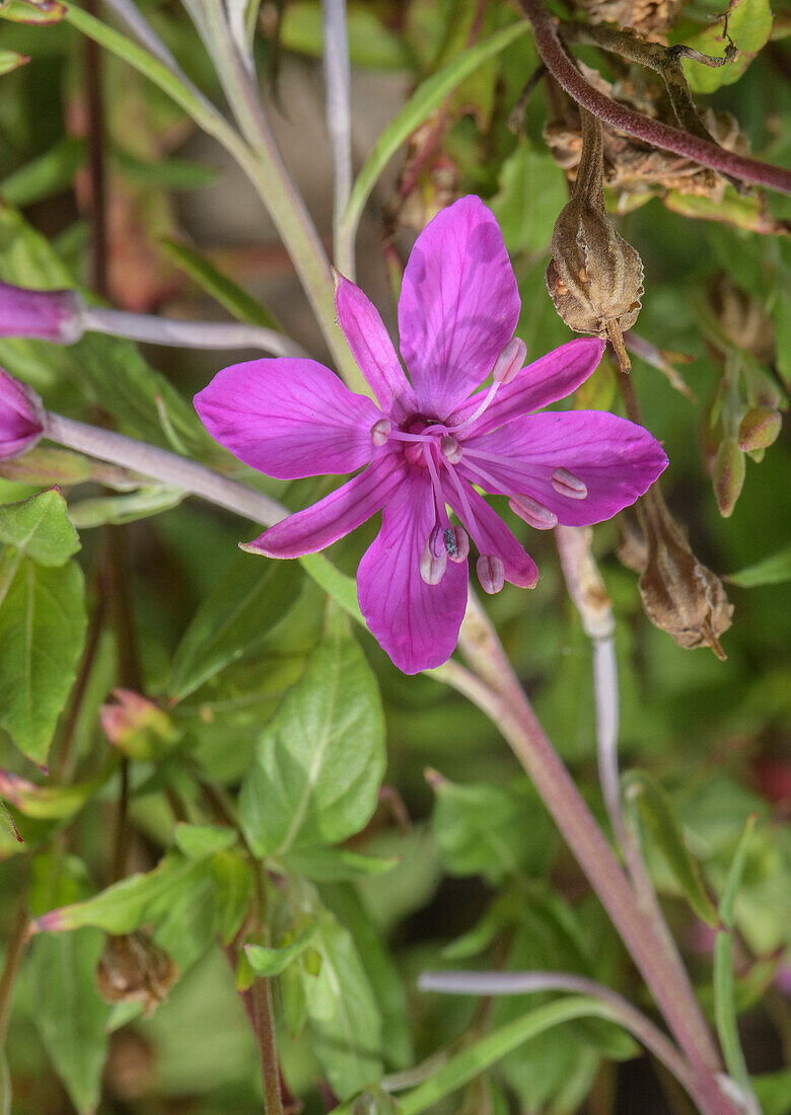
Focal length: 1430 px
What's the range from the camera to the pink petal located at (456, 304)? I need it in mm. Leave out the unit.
90
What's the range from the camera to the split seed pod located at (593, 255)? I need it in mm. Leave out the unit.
83
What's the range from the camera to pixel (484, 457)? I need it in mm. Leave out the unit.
94
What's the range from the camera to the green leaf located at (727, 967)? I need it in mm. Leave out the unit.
111
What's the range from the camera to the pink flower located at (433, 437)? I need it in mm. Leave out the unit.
93
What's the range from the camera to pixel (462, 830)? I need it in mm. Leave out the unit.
127
